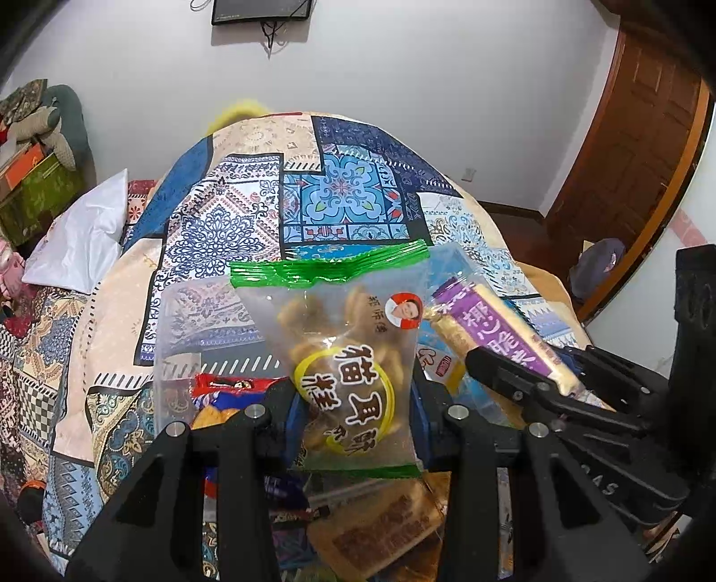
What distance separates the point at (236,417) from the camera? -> It's 0.071 metres away.
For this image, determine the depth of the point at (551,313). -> The depth is 0.314 metres.
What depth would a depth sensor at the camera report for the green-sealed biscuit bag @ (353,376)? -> About 0.081 metres.
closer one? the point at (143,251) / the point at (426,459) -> It's the point at (426,459).
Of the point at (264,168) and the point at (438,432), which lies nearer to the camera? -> That would be the point at (438,432).
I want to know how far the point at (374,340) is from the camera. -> Somewhere near 0.090 metres.
